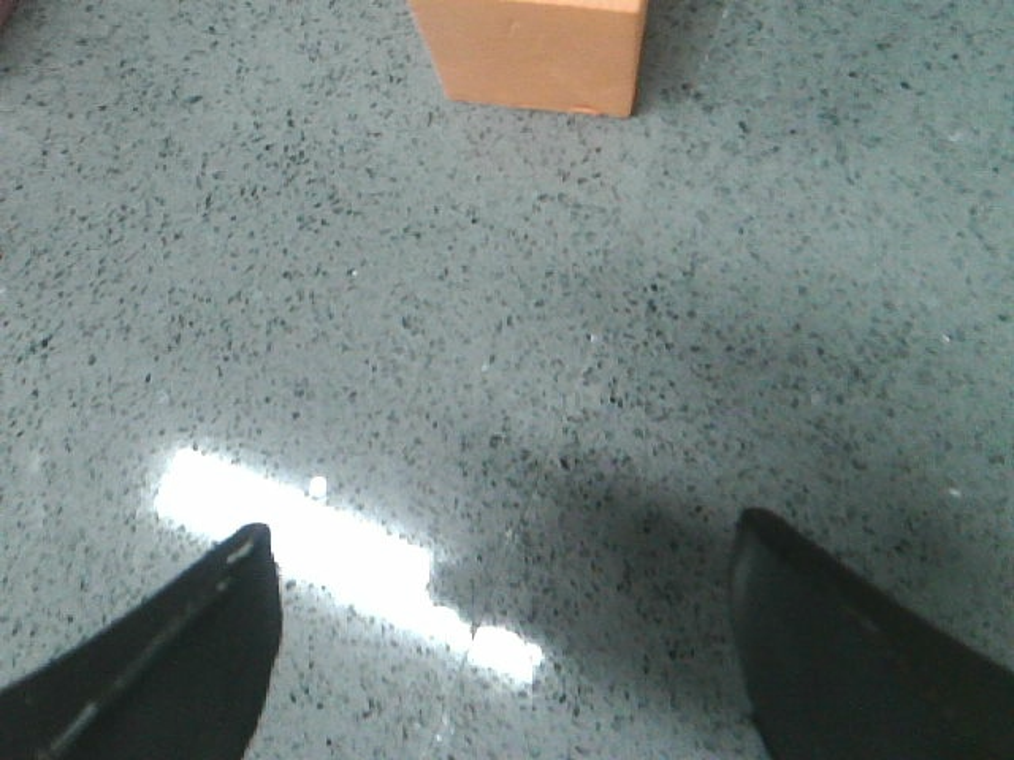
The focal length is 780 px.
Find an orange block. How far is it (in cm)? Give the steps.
Location: (526, 54)
Opposite edges: (433, 57), (639, 57)
Size in pixels = 639 − 433 = 206 px
True size ≈ 5.9 cm
Depth = focal length × true size / size in pixels = 780 × 5.9 / 206 = 22.3 cm
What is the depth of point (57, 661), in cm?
7.9
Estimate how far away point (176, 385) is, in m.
0.25
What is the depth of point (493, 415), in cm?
23.7
